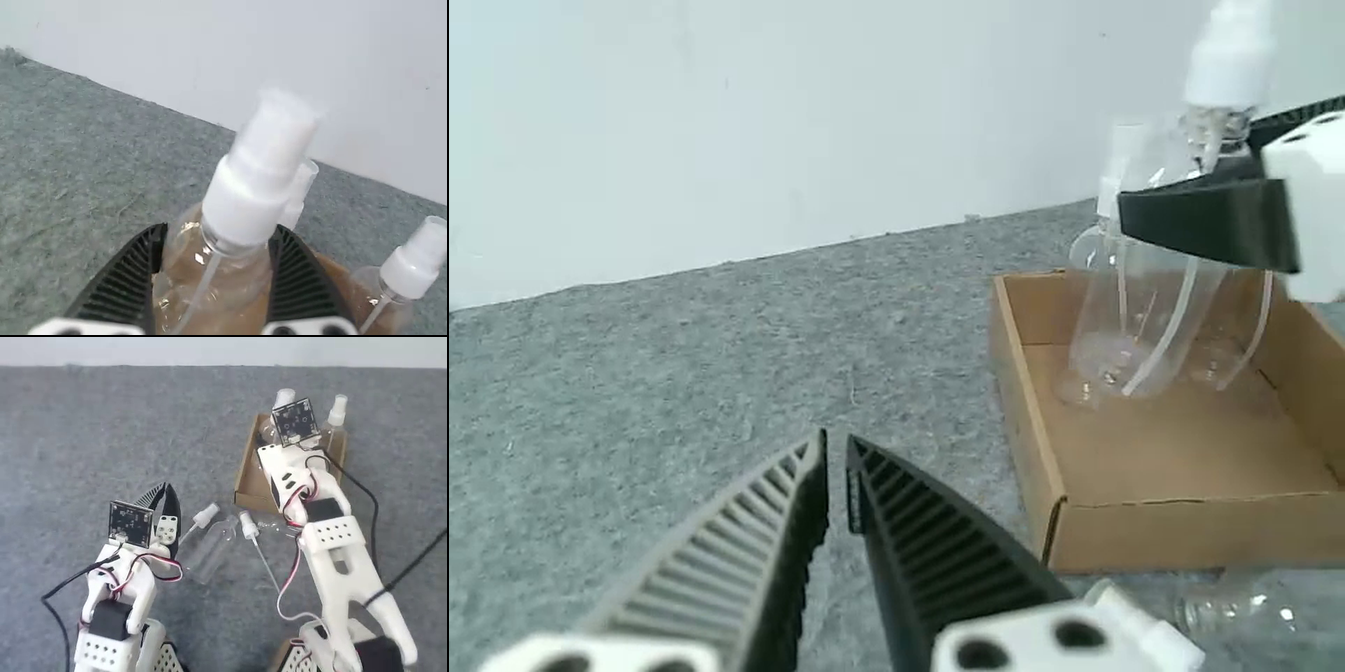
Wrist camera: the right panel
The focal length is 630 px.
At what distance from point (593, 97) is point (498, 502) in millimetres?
294

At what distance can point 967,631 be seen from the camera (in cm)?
7.4

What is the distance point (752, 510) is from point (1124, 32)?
21.81 inches

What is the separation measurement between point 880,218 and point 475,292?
35.0 cm

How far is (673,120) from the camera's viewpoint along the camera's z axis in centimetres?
49.1

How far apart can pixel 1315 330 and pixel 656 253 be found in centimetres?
48.5

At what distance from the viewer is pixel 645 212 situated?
52.9 centimetres

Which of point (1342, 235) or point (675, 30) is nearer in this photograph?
point (1342, 235)

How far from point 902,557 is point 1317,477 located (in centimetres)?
29.3

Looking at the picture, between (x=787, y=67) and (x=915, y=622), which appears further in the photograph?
(x=787, y=67)

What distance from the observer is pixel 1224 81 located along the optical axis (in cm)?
19.6

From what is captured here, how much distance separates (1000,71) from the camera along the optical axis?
1.738 ft

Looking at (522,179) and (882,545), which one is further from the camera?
(522,179)

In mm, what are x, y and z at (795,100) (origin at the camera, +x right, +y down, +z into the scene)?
(-80, -191, 501)

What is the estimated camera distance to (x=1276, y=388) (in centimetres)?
34.7

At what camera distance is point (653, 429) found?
38.5cm

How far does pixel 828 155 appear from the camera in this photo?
53.9 cm

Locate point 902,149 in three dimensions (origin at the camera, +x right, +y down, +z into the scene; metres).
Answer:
(0.005, -0.168, 0.549)

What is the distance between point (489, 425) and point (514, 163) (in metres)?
0.21

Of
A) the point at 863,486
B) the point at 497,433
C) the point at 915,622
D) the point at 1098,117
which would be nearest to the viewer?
the point at 915,622

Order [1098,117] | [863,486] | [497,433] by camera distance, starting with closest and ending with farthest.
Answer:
1. [863,486]
2. [497,433]
3. [1098,117]

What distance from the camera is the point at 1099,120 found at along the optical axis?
0.57 meters

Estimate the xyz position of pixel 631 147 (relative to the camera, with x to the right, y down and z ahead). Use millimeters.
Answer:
(-207, -152, 495)
